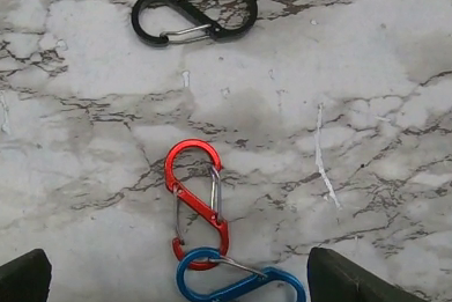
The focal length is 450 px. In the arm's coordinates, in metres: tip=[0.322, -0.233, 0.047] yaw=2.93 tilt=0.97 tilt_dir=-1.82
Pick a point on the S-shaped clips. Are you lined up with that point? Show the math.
S-shaped clips: pixel (237, 295)
Spot straight below the gripper: (177, 257)
Offset right in the picture ~ 0.023 m
Offset up in the picture ~ -0.015 m
Picture right, in the arm's axes = (cos(yaw), sin(yaw)) = (cos(2.93), sin(2.93)) = (-0.978, 0.210)
Picture up, in the arm's axes = (-sin(yaw), cos(yaw)) = (-0.210, -0.978)
Move = offset right * picture right + offset up * picture up = 0.023 * (-0.978, 0.210) + (-0.015) * (-0.210, -0.978) = (-0.019, 0.019) m
Target = tip + move = (0.322, -0.233) + (-0.019, 0.019) = (0.303, -0.214) m
Length of the move = sqrt((-0.019)**2 + 0.019**2) = 0.027 m
Lined up (within 0.02 m)? 0.027 >= 0.02, so no
